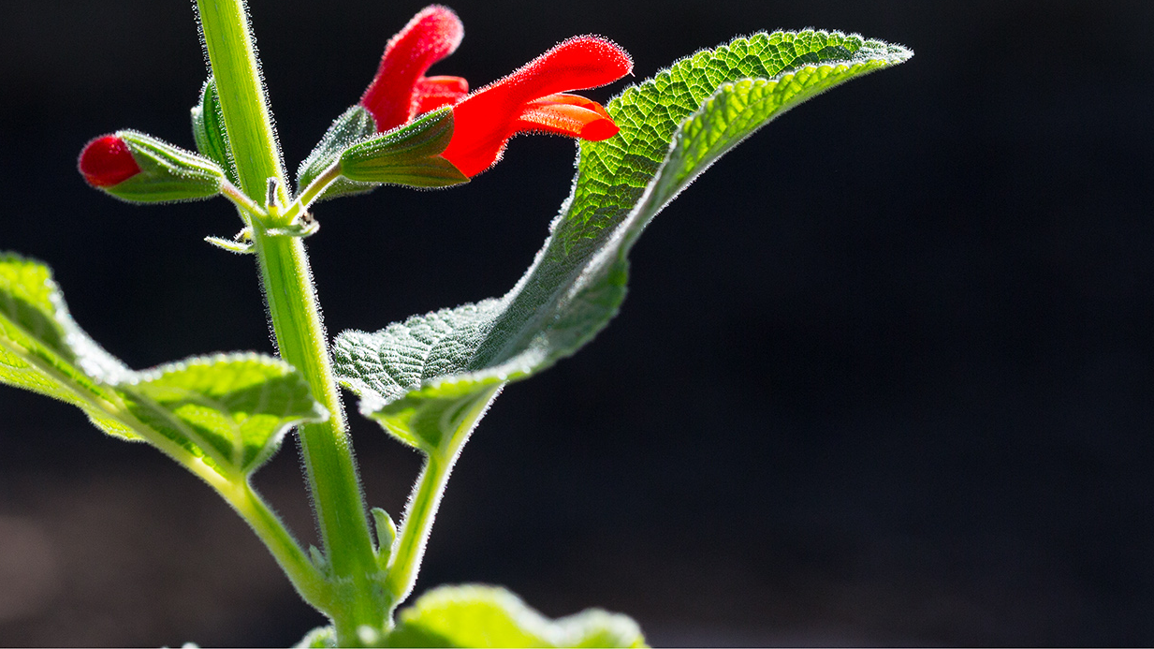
The serrated green leaf located at <25, 325> is how far from the camera?
1. 38.0cm 2. 73.1cm 3. 19.7cm
Answer: 3. 19.7cm
From this photo, how wide is the green calyx located at <405, 154> (cm)?
Answer: 0.6cm
